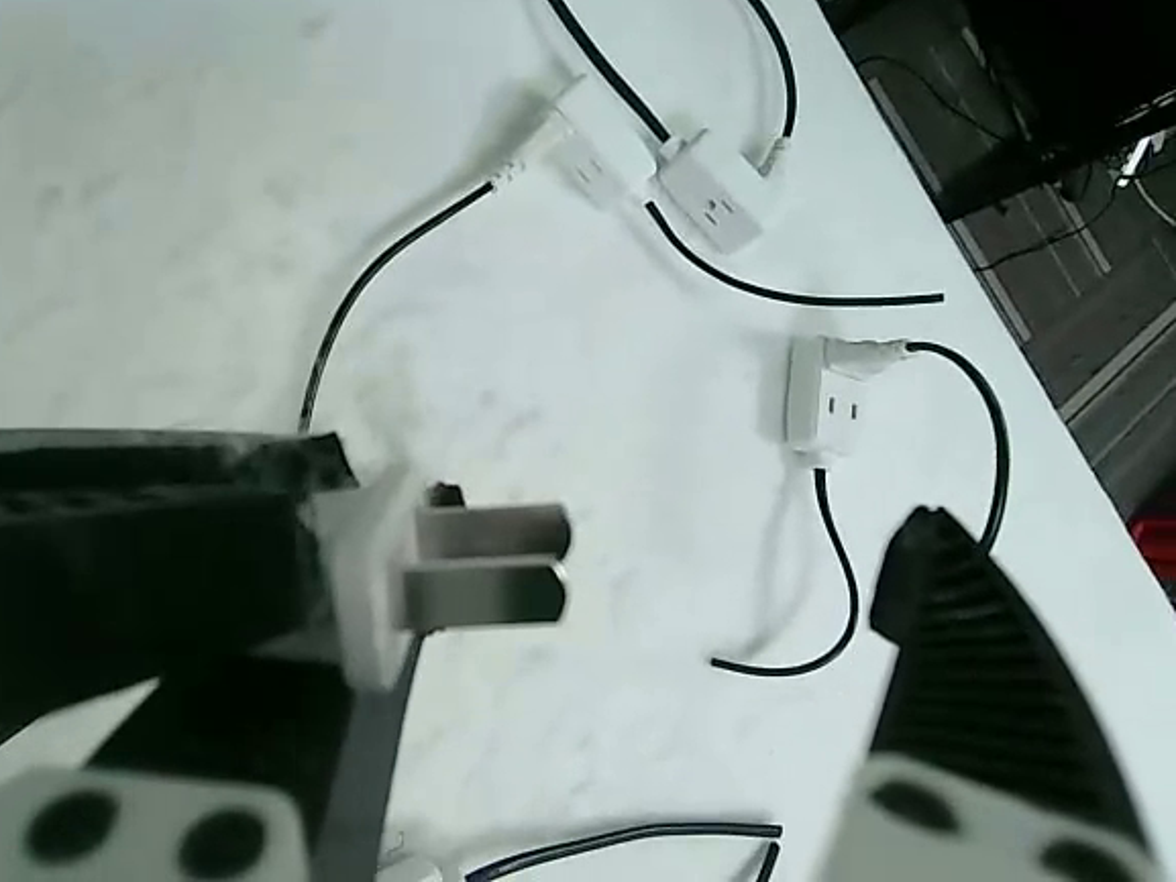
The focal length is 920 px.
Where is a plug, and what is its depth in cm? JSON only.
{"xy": [712, 180], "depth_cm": 38.7}
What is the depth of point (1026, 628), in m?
0.108
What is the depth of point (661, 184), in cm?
40.3
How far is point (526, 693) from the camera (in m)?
0.340
